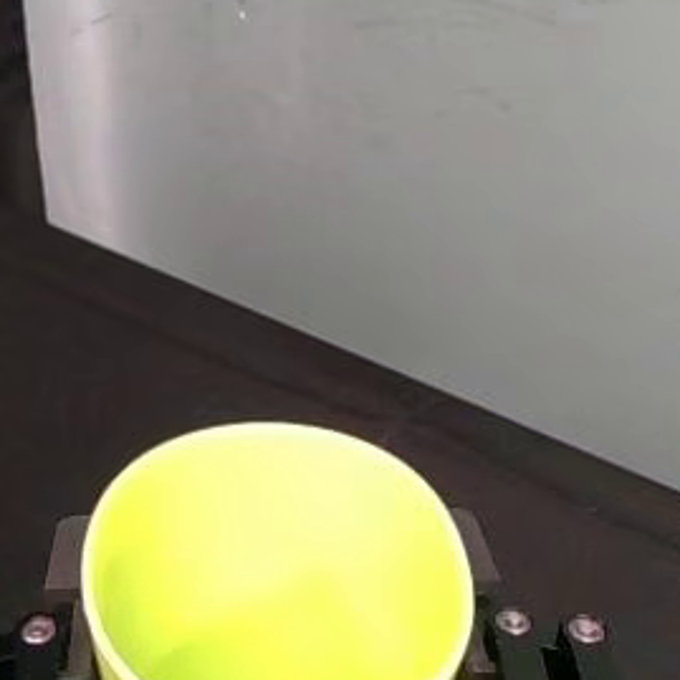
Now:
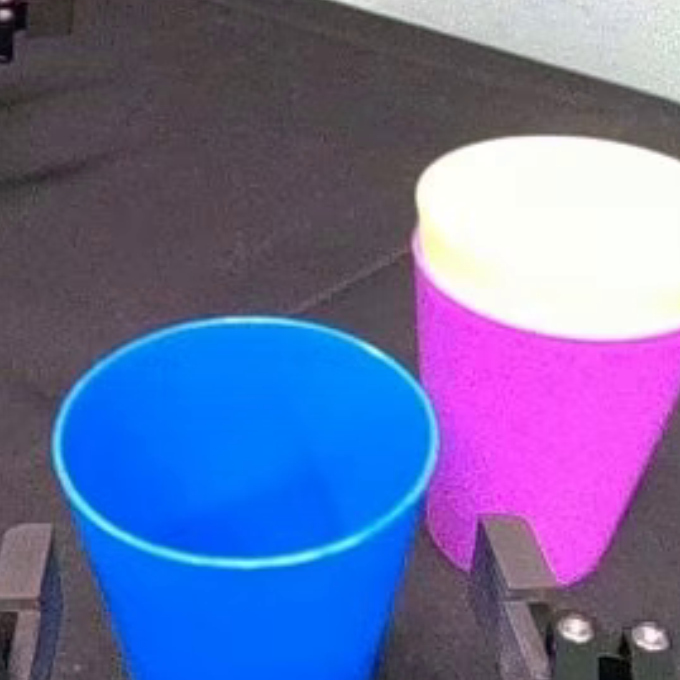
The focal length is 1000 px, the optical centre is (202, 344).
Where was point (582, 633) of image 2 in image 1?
on the gripper
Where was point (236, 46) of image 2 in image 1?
[10, 326]
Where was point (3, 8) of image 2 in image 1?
out of view
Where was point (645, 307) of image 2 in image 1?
out of view
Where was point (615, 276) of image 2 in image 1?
out of view
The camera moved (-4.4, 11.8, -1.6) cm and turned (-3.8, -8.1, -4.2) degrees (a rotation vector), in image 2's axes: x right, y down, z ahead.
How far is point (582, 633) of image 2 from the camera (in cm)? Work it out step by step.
In image 1: it moves with the camera, so can't triangulate
Estimated depth ≈ 15.5 cm
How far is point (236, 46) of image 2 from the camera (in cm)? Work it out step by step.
In image 1: (10, 326)
Lens distortion: small
With the camera's turn undone = (10, 326) rotated by (3.8, 8.1, 4.2) degrees = (157, 252)
Parallax in y = 252 - 46 = 206 px
Pixels from centre = 252 - 344 = -92 px
Depth = (focal length × move down - pixels from centre × move ahead) / parallax = (1000 × 11.8 - (-92) × (-1.6)) / 206 = (11800 - 147.2) / 206 = 11652.8 / 206 = 56.6 cm
